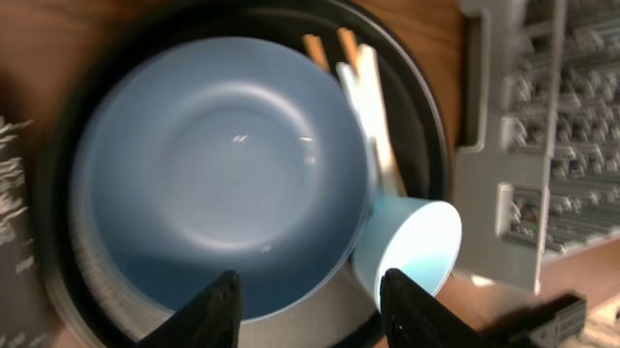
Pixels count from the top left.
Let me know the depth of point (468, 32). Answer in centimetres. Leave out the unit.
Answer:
35.3
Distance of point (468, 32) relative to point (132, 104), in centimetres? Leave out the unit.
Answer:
35.0
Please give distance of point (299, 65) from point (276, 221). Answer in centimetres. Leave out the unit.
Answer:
13.5
